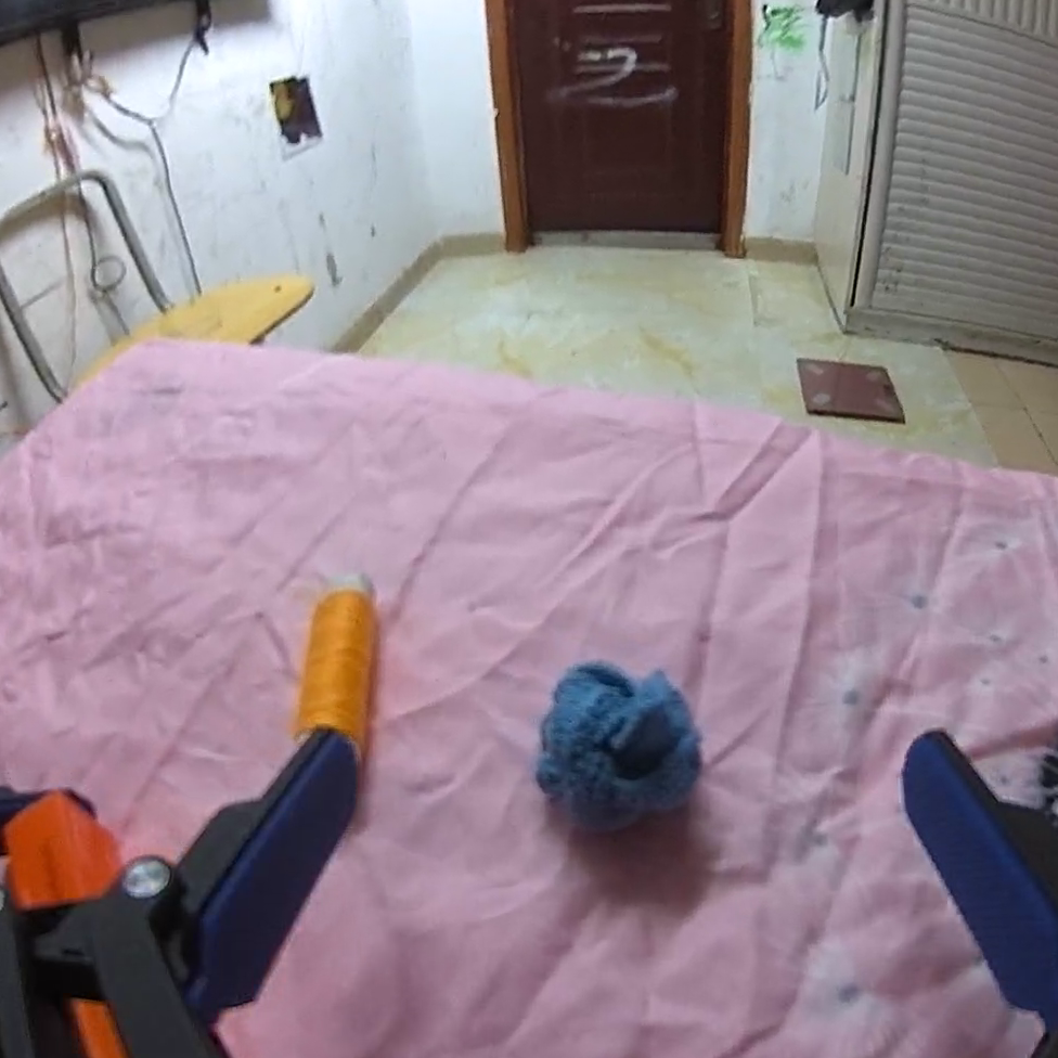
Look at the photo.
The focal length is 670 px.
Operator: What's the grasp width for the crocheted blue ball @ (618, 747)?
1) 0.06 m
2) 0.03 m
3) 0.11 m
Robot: 2
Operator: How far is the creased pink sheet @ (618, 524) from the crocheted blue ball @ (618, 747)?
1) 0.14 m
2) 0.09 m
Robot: 2
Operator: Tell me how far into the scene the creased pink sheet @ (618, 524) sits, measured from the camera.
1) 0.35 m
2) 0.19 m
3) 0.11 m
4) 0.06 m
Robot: 2
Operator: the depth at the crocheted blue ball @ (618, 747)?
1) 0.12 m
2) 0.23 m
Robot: 1
